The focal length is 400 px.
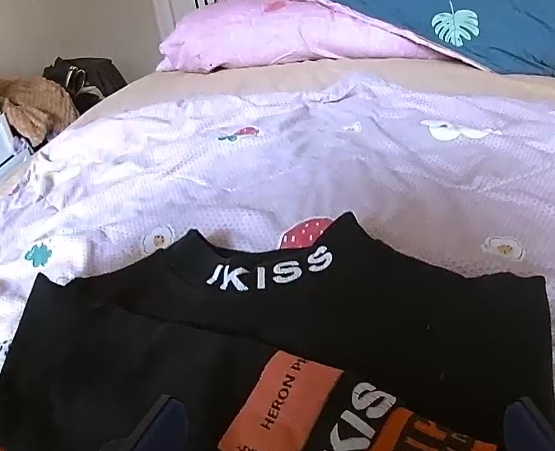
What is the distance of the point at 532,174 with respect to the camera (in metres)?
0.326

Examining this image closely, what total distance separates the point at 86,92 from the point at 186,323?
6.890ft

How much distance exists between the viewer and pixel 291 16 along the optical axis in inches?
39.25

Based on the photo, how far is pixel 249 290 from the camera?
0.880ft

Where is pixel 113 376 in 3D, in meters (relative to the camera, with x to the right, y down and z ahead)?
(-0.107, 0.089, 0.220)

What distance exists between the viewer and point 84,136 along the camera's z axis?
63.4cm

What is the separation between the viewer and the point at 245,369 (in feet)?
0.672

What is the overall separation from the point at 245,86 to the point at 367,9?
389 mm

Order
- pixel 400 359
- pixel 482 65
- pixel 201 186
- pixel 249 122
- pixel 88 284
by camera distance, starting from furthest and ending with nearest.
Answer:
1. pixel 482 65
2. pixel 249 122
3. pixel 201 186
4. pixel 88 284
5. pixel 400 359

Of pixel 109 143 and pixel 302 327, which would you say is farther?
pixel 109 143

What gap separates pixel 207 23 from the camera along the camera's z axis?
1088 mm

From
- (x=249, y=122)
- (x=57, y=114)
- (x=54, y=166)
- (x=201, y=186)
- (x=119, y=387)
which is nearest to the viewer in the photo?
(x=119, y=387)

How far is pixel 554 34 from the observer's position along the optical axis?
0.637m

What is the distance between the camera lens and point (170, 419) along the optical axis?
3.84 inches

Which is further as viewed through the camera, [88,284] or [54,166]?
[54,166]

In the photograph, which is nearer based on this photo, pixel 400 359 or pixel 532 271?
pixel 400 359

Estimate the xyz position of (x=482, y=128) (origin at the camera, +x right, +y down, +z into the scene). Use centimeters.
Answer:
(23.6, -12.5, 41.5)

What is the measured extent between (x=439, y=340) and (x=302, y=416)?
8.5cm

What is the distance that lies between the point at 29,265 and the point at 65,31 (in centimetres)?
241.7

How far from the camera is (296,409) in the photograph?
0.179 m

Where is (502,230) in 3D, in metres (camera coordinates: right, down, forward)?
(0.178, -0.001, 0.277)

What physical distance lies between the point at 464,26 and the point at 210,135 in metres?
0.633

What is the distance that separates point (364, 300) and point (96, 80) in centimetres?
226.9
